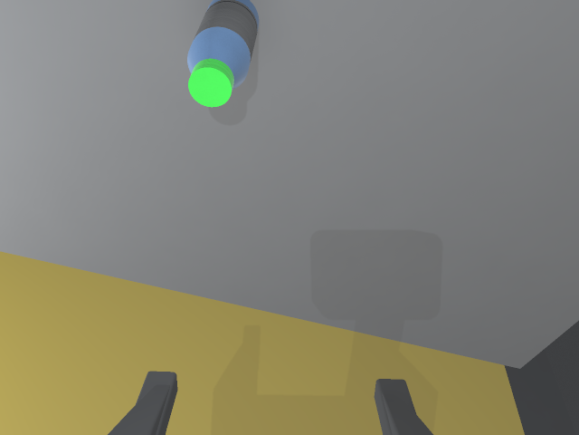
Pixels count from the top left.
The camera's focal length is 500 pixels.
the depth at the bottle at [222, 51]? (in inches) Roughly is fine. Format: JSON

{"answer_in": 14}

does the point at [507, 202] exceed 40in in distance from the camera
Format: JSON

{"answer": false}

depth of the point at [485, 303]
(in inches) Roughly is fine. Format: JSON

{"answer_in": 26}

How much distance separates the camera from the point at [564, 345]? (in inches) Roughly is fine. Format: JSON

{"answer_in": 90}

